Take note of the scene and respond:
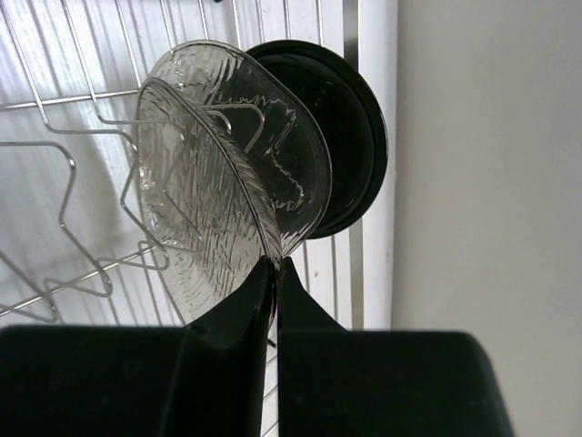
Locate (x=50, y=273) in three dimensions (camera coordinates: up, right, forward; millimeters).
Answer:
(-34, -165, 241)

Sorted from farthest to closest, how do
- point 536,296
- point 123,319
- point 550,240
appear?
1. point 536,296
2. point 550,240
3. point 123,319

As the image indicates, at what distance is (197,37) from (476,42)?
368 mm

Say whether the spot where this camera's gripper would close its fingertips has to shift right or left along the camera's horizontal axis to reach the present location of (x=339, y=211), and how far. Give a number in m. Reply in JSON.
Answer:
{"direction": "right", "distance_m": 0.043}

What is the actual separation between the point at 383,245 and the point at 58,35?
0.523 metres

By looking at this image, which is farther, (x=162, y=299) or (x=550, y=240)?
(x=550, y=240)

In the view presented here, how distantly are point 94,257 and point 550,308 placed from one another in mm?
594

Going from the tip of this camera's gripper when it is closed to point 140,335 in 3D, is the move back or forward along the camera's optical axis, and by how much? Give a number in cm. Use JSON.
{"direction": "back", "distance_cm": 11.7}

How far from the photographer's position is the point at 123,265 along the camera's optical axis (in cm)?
27.8

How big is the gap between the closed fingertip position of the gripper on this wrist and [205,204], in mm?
50

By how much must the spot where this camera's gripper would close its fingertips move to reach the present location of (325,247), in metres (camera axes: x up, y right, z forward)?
(-0.015, 0.052, 0.332)

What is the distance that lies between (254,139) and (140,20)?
0.134 metres

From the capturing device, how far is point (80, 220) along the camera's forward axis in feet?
0.810

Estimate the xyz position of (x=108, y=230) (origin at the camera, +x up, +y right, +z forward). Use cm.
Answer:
(-0.5, -13.5, 26.2)

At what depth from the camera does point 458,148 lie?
52.2cm

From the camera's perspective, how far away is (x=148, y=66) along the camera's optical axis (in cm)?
26.1

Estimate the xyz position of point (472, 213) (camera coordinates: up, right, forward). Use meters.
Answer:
(0.016, 0.278, 0.544)

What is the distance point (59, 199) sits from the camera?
23.5 cm

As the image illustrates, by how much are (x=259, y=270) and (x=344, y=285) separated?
17.24 inches

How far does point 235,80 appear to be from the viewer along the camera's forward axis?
7.88 inches

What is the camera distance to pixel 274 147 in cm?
21.0

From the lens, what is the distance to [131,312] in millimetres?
293

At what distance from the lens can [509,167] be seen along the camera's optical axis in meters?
0.484

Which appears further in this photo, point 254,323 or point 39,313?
point 39,313

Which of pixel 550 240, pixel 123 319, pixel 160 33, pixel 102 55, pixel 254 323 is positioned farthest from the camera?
pixel 550 240

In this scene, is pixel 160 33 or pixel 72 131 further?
pixel 160 33

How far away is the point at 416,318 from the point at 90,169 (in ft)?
2.093
